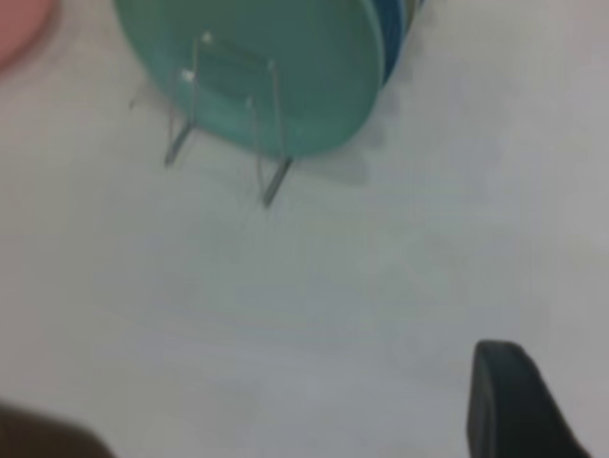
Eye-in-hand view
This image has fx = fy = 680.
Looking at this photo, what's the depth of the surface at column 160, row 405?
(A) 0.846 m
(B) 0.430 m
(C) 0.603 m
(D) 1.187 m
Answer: (B) 0.430 m
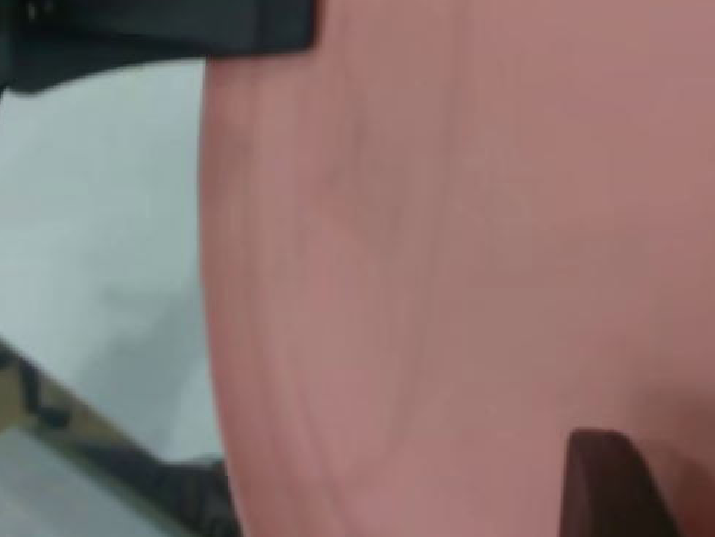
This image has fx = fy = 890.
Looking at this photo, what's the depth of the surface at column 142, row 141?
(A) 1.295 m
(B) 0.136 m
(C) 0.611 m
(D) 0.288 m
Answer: (C) 0.611 m
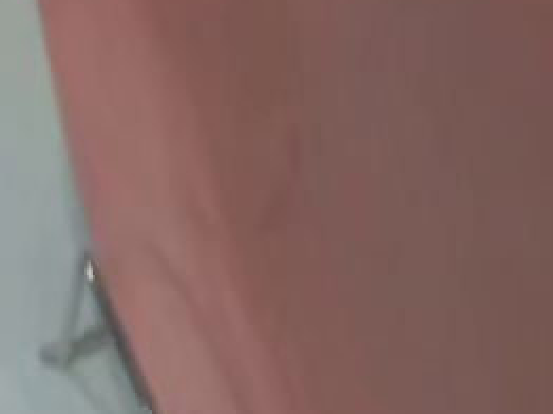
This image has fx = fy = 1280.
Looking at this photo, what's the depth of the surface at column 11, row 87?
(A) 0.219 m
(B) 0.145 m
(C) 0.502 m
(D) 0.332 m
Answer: (D) 0.332 m
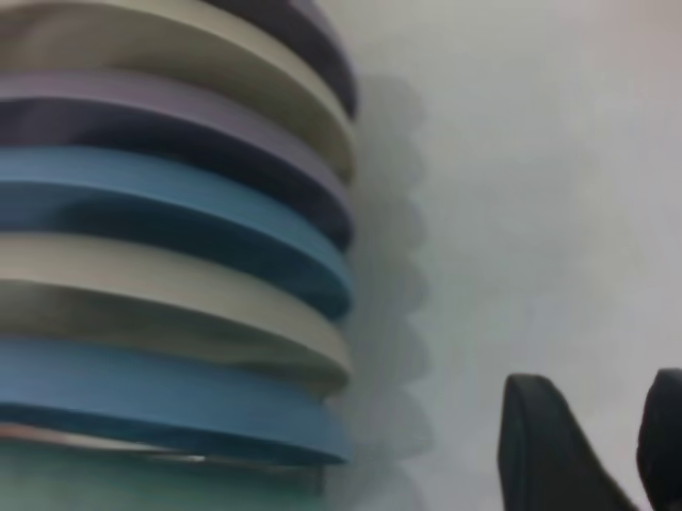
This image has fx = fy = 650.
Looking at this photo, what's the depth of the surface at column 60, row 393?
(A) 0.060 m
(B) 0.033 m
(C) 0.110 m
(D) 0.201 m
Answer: (D) 0.201 m
